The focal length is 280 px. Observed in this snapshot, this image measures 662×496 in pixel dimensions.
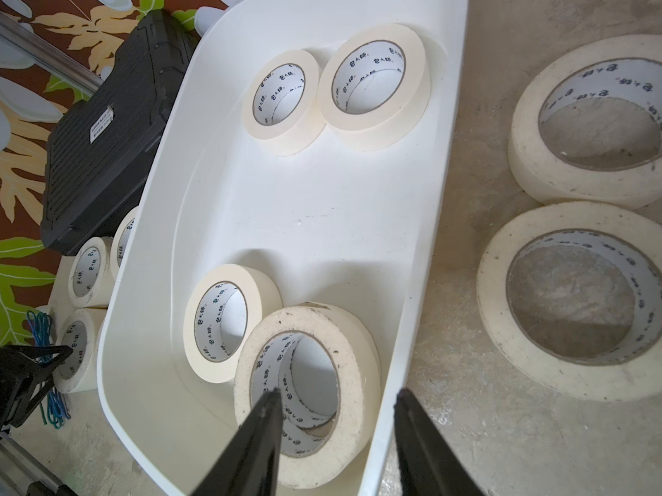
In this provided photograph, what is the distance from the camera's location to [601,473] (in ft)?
0.588

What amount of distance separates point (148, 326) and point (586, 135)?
0.475m

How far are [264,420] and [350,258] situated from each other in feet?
0.713

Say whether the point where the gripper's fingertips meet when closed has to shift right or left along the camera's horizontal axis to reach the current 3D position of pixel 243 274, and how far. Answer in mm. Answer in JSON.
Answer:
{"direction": "left", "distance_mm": 96}

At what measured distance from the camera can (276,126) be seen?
13.05 inches

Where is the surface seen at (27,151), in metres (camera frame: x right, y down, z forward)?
(-0.649, -0.193, 0.599)

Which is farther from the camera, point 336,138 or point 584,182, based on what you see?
point 336,138

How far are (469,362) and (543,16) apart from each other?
0.996ft

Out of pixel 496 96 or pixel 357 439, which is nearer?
pixel 357 439

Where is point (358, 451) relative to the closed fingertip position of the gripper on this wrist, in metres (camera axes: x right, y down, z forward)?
(0.017, 0.077, 0.092)

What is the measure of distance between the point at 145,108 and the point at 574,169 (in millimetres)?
514

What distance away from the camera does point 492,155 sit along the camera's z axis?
25.2cm

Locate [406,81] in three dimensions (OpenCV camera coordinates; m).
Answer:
(0.072, -0.148, 0.265)

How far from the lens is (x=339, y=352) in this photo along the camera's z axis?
19.7 cm

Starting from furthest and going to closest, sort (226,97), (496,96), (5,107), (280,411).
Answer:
(5,107)
(226,97)
(496,96)
(280,411)

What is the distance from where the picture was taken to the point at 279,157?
0.370 metres

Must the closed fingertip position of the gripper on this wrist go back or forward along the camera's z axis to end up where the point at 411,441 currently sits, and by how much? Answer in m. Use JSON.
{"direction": "back", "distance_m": 0.019}

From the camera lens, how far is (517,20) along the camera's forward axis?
0.268m

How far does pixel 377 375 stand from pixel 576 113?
25.8 cm

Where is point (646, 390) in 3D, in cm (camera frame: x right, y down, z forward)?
(17.6, 7.4, 15.3)

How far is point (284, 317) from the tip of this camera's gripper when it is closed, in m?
0.134

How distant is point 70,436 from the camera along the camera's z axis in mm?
450

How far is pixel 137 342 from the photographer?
327 mm

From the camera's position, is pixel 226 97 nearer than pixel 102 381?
No

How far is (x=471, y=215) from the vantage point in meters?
0.249

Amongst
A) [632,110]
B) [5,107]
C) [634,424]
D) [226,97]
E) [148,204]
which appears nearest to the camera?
[634,424]

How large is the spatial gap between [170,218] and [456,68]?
33.9 cm
